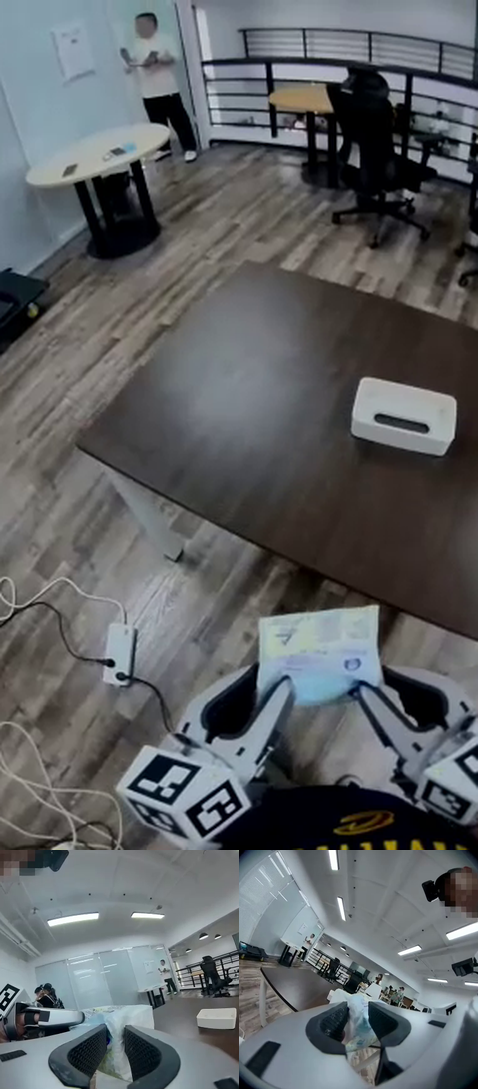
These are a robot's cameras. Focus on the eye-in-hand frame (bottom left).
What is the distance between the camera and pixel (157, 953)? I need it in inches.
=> 156.8 inches from the camera.
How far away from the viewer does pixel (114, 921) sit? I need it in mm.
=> Pixel (114, 921) sits about 3451 millimetres away.
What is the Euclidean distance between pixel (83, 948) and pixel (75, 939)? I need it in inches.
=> About 17.8 inches, straight-line.
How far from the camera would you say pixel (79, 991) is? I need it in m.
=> About 2.688 metres.
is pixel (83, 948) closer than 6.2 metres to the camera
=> yes
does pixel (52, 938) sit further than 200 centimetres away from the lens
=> yes
